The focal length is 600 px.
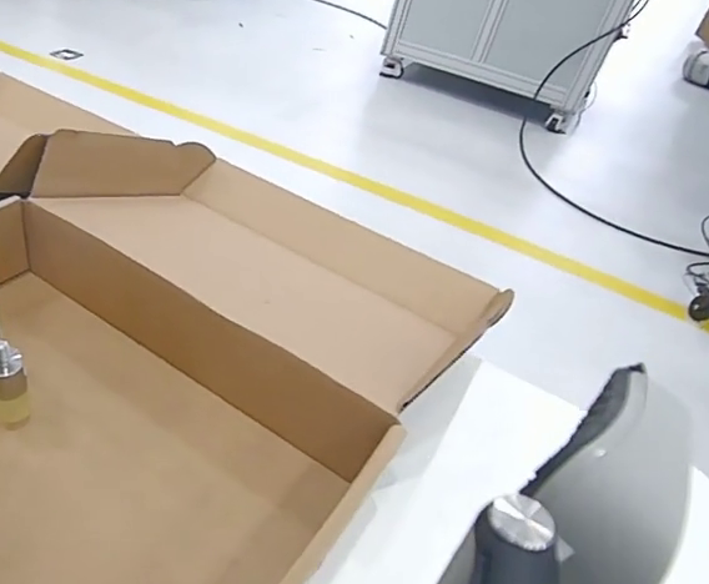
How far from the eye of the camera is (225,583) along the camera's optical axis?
12.04 inches

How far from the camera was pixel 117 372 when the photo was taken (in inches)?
15.67

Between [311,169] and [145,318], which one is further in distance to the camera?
[311,169]

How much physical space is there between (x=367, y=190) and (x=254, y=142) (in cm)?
45.7

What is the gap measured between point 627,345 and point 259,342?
160.7cm

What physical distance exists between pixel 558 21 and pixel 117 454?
293.0 cm

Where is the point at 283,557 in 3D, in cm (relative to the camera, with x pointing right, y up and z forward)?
(-4.0, -15.2, 33.0)

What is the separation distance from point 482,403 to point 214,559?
25.2 centimetres

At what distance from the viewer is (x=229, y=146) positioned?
2101mm

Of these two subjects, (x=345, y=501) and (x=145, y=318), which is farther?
(x=145, y=318)

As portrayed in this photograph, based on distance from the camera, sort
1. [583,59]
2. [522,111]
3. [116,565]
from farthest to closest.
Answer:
[522,111]
[583,59]
[116,565]

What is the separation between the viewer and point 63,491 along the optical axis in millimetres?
316

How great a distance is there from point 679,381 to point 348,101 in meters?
1.75

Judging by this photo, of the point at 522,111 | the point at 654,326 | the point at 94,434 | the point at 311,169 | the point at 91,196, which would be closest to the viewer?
the point at 94,434

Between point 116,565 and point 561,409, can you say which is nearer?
point 116,565

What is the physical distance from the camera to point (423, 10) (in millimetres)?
2987

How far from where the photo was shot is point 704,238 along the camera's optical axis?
2462mm

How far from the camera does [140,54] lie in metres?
2.64

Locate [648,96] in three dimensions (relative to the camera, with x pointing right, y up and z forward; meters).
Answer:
(1.649, 1.107, 3.854)

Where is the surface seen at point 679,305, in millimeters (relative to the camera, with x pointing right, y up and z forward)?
(970, -46, 2016)

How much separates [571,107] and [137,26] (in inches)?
82.73

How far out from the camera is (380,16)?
4.19 meters

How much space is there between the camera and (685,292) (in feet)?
6.86
